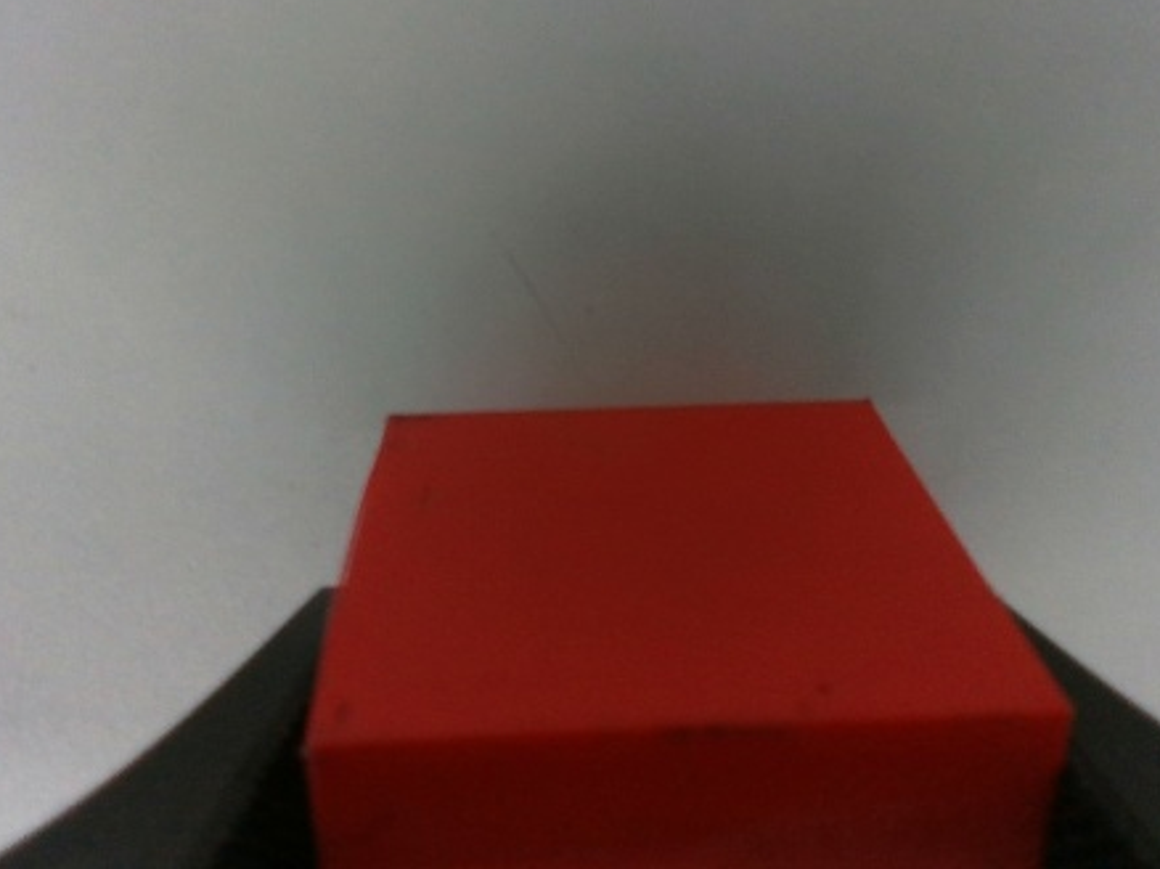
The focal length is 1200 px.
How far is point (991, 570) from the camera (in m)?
0.150
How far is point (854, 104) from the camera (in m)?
0.128
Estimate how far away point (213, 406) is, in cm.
13.8
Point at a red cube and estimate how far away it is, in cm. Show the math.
Location: (681, 666)
Edge pixels: (327, 635), (1020, 635)
Size in pixels = 1020 - 327 = 693 px
Real size: about 5.5 cm
Depth = focal length * real size / size in pixels = 1200 * 5.5 / 693 = 9.5 cm
